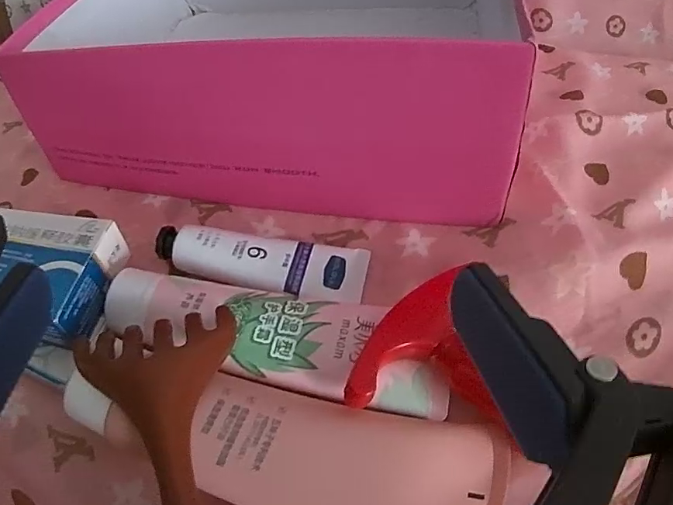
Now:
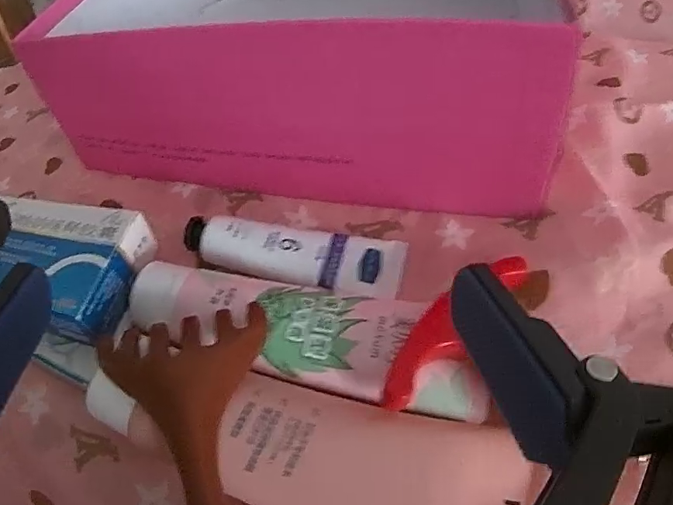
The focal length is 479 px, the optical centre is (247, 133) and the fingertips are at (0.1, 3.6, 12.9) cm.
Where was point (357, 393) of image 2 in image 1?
[321, 392]
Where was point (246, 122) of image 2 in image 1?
[214, 135]
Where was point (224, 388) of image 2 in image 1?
[195, 388]
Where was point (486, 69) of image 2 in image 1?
[442, 86]
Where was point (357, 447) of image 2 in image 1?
[324, 442]
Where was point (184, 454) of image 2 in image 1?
[158, 451]
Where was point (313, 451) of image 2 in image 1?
[280, 447]
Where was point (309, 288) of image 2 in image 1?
[275, 293]
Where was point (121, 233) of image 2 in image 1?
[96, 241]
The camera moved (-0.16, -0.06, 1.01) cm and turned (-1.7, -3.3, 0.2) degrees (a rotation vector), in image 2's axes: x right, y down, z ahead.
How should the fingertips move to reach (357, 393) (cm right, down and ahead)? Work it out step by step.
Same point in image 1: (321, 392)
Lens distortion: too large to triangulate
Estimated depth ≈ 14.4 cm
Right of the camera ≈ 3.8 cm
Down from the camera ≈ 9.0 cm
From the fingertips = (right, down, depth) − fingertips = (3.8, 9.0, 14.4) − (0.1, 3.6, 12.9) = (3.7, 5.4, 1.5) cm
Between the fingers? no
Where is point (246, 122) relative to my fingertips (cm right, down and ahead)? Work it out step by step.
Same point in image 1: (214, 135)
Lens distortion: small
With the camera's turn undone = (214, 135) rotated by (1.7, 3.3, -0.2) degrees = (242, 121)
Parallax in x = 242 − 246 = -4 px, too small to triangulate
Estimated depth ≈ 22.3 cm
Right of the camera = (x − centre x) × depth ÷ focal length = (246 − 247) × 22.3 ÷ 479 = 0.0 cm
Down from the camera = (y − centre y) × depth ÷ focal length = (122 − 133) × 22.3 ÷ 479 = -0.5 cm
From the fingertips = (right, down, depth) − fingertips = (0.0, -0.5, 22.3) − (0.1, 3.6, 12.9) = (-0.1, -4.1, 9.4) cm
Between the fingers? no
